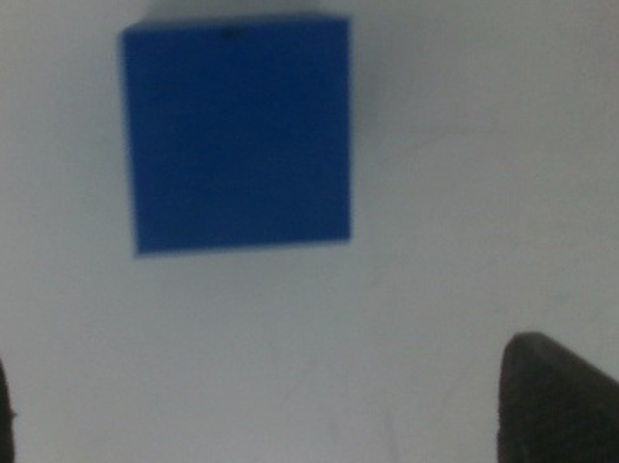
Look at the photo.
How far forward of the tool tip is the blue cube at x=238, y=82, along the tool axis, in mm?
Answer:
About 70 mm.
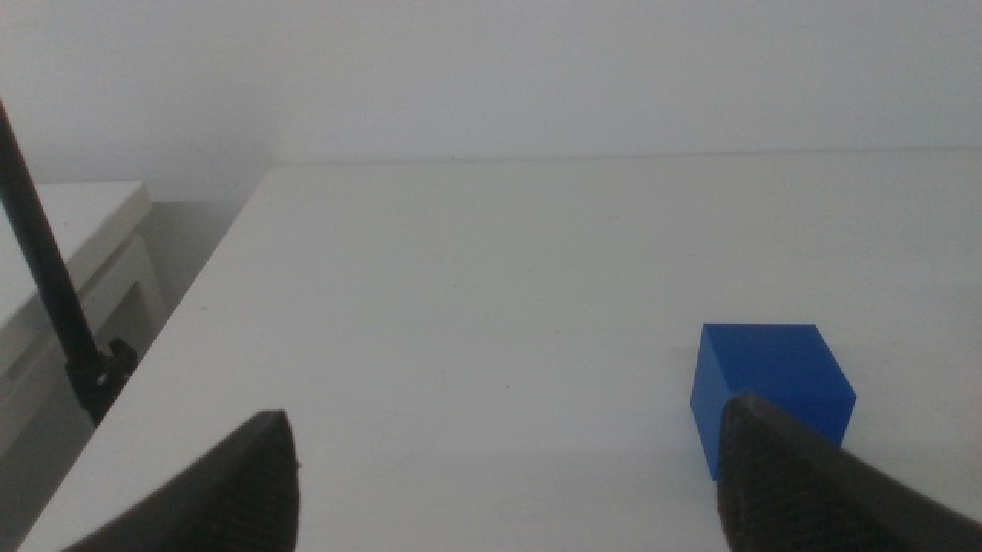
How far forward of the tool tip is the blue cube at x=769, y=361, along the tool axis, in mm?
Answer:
About 166 mm.
